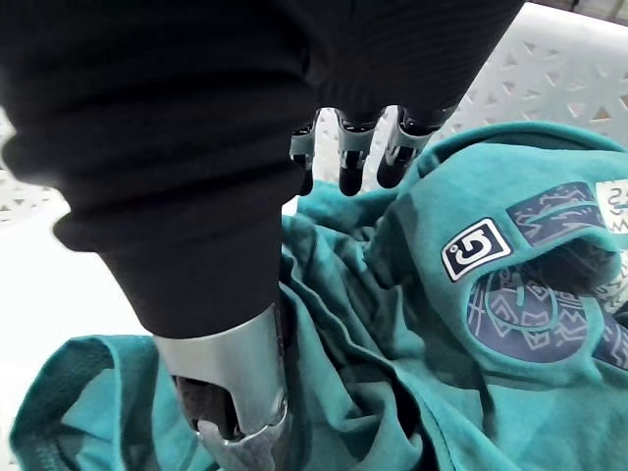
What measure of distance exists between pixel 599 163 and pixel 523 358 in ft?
0.241

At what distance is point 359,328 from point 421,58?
0.315 ft

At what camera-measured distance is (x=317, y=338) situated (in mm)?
106

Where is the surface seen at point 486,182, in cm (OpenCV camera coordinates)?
(7.1, -2.6, 11.9)

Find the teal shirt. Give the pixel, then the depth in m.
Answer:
(392, 323), 0.130 m

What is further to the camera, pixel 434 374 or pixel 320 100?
pixel 434 374

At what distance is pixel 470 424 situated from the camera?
0.318 ft

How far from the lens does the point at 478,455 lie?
0.299 feet

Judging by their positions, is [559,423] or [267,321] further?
[559,423]

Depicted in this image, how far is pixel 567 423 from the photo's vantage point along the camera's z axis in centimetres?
10.2

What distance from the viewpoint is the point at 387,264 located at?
0.148 metres

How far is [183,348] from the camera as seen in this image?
0.061 m

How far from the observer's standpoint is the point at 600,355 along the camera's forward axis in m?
0.102

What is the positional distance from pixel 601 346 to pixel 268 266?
121mm

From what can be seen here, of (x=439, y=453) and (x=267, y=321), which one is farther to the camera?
(x=439, y=453)

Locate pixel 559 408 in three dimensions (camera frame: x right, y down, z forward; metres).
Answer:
(0.090, 0.057, 0.104)

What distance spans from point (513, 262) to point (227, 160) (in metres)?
0.106

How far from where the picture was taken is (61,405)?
0.124m
